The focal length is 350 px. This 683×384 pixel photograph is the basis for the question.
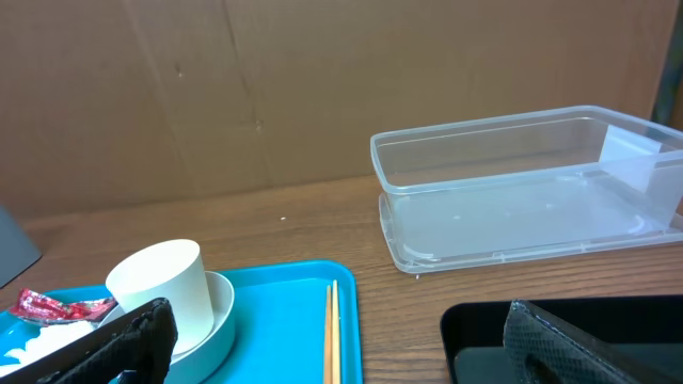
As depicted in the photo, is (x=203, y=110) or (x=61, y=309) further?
(x=203, y=110)

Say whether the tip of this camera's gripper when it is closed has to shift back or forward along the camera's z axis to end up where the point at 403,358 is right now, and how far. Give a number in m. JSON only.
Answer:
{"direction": "forward", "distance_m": 0.192}

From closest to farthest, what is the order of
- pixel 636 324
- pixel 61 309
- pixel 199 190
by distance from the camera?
pixel 636 324 < pixel 61 309 < pixel 199 190

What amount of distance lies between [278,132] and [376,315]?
375mm

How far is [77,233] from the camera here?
603mm

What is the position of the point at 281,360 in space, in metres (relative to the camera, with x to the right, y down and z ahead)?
(-0.050, 0.148, 0.301)

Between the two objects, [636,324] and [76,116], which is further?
[76,116]

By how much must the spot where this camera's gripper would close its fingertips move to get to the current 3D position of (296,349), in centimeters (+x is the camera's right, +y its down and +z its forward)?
(-3.8, 10.7, 21.4)

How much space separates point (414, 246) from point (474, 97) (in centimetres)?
32.5

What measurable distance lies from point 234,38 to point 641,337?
58.8 centimetres

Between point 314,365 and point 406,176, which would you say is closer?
point 314,365

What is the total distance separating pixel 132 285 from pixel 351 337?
19.3cm

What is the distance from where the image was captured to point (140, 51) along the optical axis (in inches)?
21.32

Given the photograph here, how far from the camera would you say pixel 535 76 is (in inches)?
21.79

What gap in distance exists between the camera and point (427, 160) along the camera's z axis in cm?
49.1

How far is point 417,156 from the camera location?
488 millimetres

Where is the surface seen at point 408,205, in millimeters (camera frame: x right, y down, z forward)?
(68, 14, 340)

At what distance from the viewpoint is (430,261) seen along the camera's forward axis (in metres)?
0.382

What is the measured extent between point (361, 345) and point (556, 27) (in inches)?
21.24

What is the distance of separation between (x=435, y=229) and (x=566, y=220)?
13.6 centimetres

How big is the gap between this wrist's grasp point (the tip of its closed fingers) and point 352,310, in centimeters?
23.7

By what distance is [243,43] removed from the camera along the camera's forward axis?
21.06 inches

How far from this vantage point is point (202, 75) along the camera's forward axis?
1.830 feet

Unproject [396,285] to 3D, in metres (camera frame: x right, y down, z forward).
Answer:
(0.062, 0.101, 0.367)

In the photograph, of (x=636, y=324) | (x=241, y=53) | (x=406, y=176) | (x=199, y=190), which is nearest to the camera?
(x=636, y=324)

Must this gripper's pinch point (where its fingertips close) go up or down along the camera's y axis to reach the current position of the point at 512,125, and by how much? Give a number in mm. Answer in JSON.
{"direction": "up", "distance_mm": 125}

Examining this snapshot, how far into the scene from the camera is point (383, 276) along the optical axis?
1.255 feet
